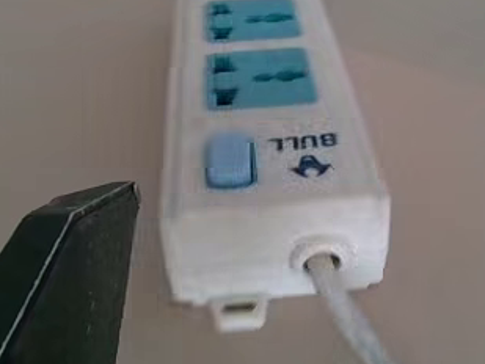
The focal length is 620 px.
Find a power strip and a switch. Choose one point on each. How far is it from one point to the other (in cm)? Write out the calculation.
Power strip: at (273, 185), depth ≈ 16.0 cm
Switch: at (228, 149), depth ≈ 16.7 cm
Offset across the image ≈ 1.5 cm
Depth offset = 16.7 − 16.0 = 0.7 cm
Distance = √(offset across the image² + depth offset²) = √(1.5² + 0.7²) = 1.7 cm
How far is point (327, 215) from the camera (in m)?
0.158
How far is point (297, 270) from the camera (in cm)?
16.5
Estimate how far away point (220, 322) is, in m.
0.187
